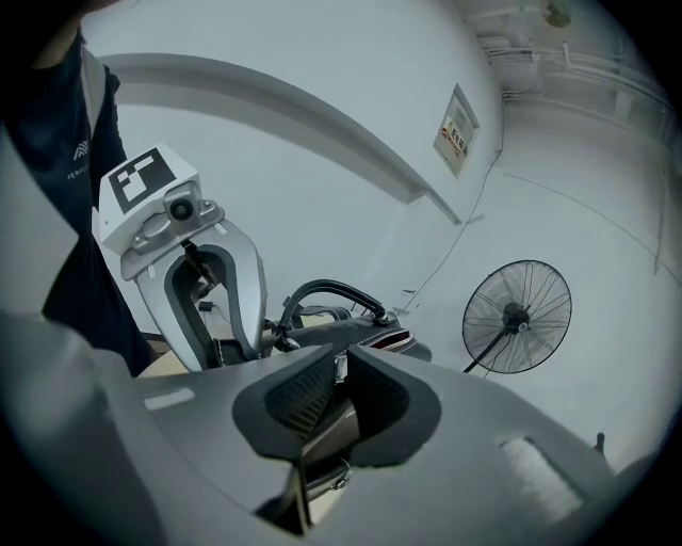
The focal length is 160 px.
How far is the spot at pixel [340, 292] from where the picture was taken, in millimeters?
185 mm

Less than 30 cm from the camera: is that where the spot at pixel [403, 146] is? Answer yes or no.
no

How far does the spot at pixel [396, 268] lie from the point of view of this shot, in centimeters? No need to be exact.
123 cm

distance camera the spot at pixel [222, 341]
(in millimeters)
90 mm

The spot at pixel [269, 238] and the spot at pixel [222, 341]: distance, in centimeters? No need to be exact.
74 cm

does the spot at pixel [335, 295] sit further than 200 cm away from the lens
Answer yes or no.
no

